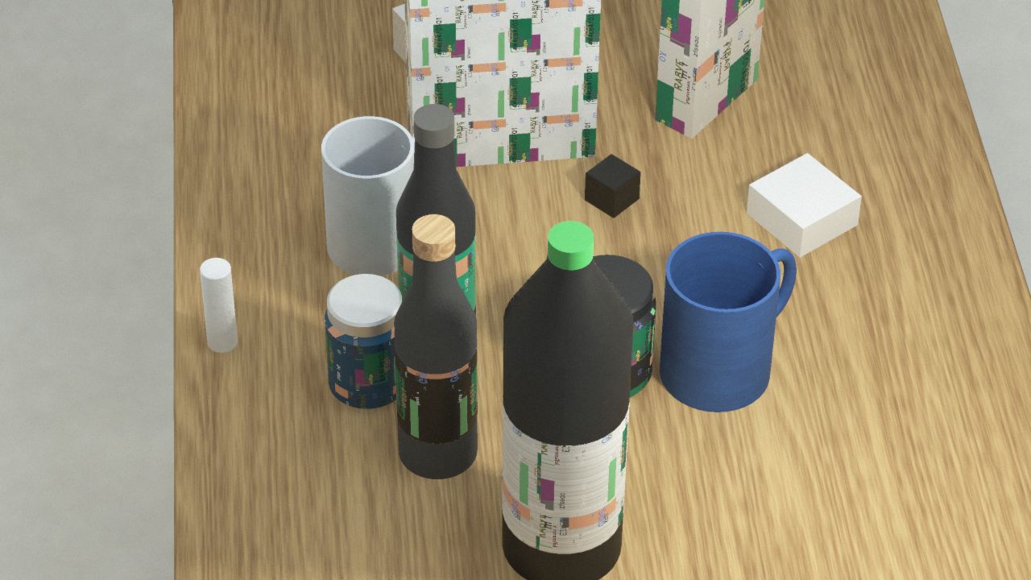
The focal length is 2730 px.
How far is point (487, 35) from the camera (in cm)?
219.6
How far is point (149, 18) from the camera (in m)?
3.631
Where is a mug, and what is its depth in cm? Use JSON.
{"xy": [719, 340], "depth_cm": 204.1}
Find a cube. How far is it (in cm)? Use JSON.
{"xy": [612, 185], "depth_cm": 223.1}
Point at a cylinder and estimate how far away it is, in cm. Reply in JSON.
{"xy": [218, 304], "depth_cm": 210.0}
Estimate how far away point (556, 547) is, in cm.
194.0
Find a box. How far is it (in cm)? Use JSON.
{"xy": [803, 205], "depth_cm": 221.4}
